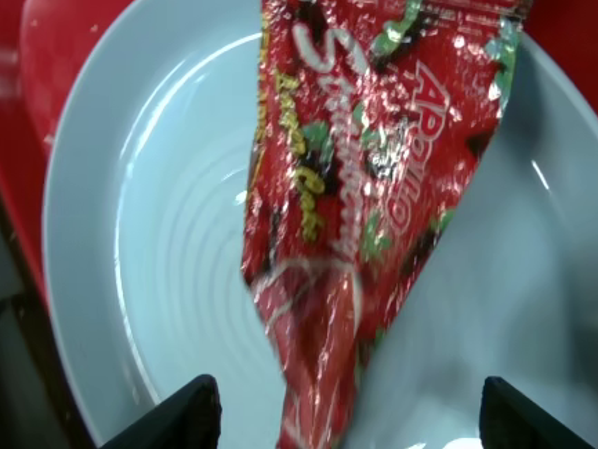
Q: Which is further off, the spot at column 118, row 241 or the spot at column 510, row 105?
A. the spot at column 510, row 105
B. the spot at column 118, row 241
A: B.
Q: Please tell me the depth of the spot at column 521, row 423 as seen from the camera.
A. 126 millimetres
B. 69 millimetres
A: B.
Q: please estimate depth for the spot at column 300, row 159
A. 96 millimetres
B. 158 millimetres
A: A.
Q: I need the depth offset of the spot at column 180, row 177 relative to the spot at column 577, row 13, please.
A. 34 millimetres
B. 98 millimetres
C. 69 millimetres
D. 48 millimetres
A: C.
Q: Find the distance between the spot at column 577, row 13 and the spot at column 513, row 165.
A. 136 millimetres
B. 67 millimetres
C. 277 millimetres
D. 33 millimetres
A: D.
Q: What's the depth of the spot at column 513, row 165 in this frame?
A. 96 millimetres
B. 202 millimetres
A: A.
